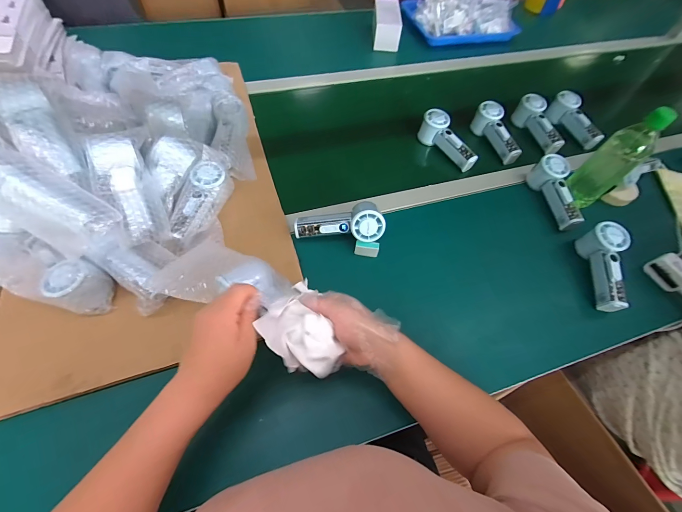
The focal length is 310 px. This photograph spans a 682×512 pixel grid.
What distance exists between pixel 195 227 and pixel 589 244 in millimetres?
692

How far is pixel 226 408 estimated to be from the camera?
44.5cm

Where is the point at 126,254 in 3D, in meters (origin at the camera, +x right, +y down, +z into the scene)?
(-0.312, -0.002, 0.451)

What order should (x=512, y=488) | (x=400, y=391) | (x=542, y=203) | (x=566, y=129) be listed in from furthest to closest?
(x=566, y=129)
(x=542, y=203)
(x=400, y=391)
(x=512, y=488)

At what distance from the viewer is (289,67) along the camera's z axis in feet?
3.944

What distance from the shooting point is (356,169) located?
782 millimetres

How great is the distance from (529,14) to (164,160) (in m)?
1.313

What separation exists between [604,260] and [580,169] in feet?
0.608

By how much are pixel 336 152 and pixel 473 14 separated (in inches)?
24.82

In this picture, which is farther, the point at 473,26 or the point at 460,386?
the point at 473,26

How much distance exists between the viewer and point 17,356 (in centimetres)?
41.8

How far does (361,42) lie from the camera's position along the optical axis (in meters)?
1.048

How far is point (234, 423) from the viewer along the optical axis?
44.3 cm

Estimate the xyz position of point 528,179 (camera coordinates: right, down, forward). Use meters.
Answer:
(0.398, -0.162, 0.656)

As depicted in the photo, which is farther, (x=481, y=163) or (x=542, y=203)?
(x=481, y=163)

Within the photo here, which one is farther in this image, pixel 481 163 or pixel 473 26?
pixel 473 26

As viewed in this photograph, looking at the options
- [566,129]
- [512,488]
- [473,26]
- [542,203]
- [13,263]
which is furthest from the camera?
[473,26]

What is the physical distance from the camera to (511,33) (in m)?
0.930

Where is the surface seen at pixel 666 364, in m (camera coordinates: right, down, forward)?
(0.691, 0.229, 0.653)

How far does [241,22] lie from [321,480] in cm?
140.0

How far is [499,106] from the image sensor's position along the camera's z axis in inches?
26.97

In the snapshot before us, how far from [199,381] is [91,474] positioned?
11.2 centimetres

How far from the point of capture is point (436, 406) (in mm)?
367
